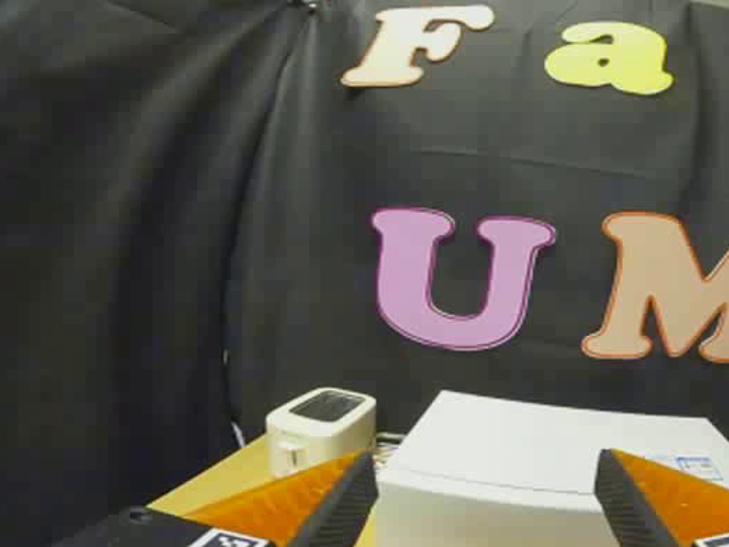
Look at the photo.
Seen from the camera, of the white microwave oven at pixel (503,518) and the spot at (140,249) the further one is the spot at (140,249).
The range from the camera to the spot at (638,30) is 511 mm.
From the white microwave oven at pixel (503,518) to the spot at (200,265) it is 678 mm.
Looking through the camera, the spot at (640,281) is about 532 mm away.
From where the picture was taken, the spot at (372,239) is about 704 mm away.
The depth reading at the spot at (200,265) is 785 mm.
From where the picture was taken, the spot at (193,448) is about 805 mm away.
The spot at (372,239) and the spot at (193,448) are 596 mm apart.
